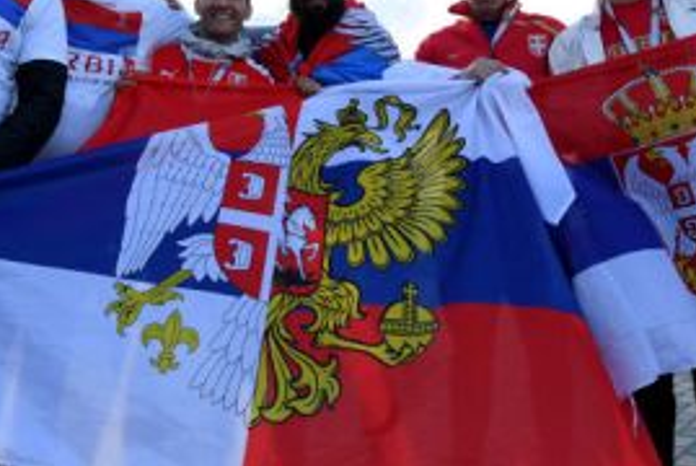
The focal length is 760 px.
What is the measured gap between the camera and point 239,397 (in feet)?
8.61

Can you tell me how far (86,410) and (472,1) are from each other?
2659mm

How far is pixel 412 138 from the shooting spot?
3026mm

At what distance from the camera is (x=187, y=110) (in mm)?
3282

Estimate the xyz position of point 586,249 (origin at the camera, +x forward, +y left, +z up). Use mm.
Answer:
(2707, -836, -51)

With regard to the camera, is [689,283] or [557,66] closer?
[689,283]

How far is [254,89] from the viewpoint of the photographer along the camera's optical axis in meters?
3.32

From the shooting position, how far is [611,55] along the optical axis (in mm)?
3420

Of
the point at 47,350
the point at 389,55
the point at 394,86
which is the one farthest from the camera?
the point at 389,55

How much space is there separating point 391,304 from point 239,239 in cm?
64

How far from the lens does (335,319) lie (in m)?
2.71

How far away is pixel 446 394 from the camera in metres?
2.54

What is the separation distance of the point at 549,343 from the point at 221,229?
1.26 m

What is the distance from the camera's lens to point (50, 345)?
8.70ft

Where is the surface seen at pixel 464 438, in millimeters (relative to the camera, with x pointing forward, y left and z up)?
(2464, -365, -643)

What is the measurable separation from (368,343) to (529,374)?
540 mm

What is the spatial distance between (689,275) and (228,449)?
73.9 inches

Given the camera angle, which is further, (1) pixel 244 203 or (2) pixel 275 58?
(2) pixel 275 58

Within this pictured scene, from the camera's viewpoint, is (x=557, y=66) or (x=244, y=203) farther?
(x=557, y=66)

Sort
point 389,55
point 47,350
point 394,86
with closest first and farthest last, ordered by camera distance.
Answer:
point 47,350, point 394,86, point 389,55

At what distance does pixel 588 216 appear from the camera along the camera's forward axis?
2.78m

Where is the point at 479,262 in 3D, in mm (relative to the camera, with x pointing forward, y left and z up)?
(2720, -466, -97)

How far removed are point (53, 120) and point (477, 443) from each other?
6.33ft
